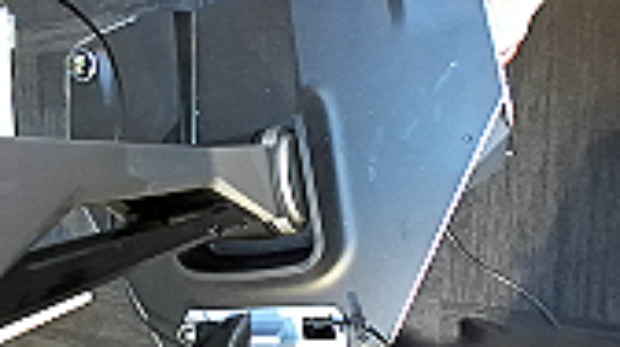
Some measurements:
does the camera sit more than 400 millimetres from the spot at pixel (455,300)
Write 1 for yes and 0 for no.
1
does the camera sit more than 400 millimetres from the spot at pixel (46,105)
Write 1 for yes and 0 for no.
1
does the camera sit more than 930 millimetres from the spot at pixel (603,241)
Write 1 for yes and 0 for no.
0
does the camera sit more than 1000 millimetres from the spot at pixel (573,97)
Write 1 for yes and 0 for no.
0
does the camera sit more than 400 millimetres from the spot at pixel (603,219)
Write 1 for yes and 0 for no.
1
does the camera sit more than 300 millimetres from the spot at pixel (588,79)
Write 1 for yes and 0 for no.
1
